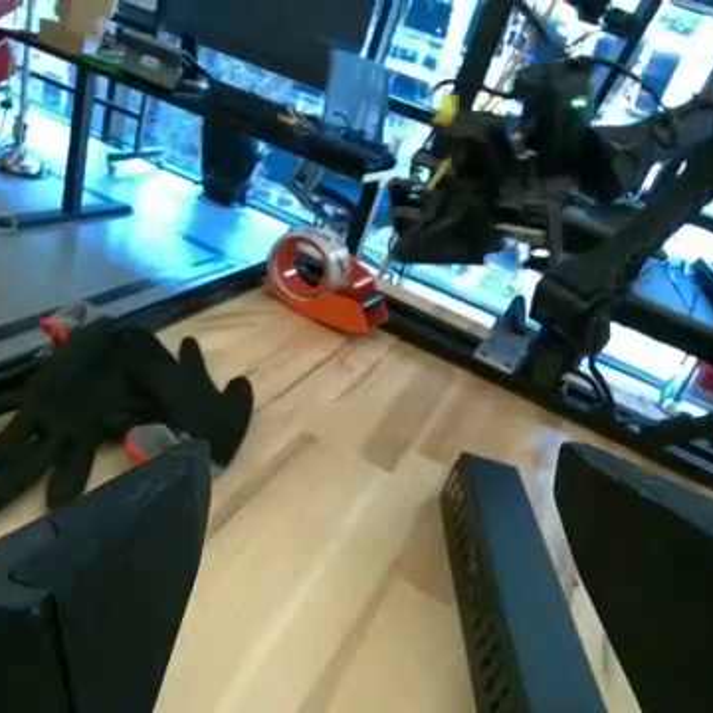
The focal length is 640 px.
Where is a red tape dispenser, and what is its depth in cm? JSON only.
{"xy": [321, 284], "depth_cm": 76.3}
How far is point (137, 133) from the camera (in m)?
3.617
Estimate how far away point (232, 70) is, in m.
3.217
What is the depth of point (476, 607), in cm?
40.9
